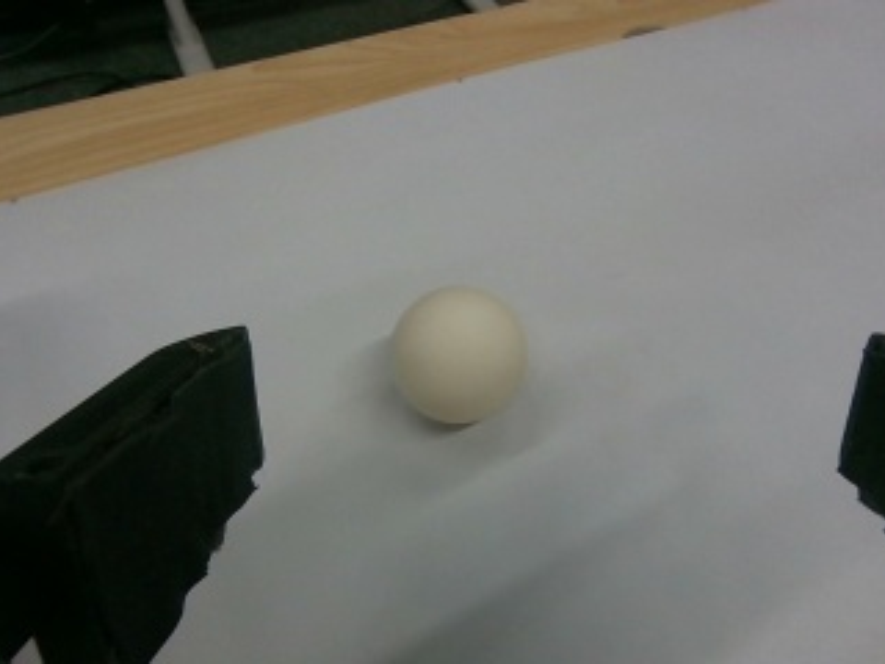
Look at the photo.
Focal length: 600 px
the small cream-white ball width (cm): 3.8
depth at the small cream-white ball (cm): 16.2
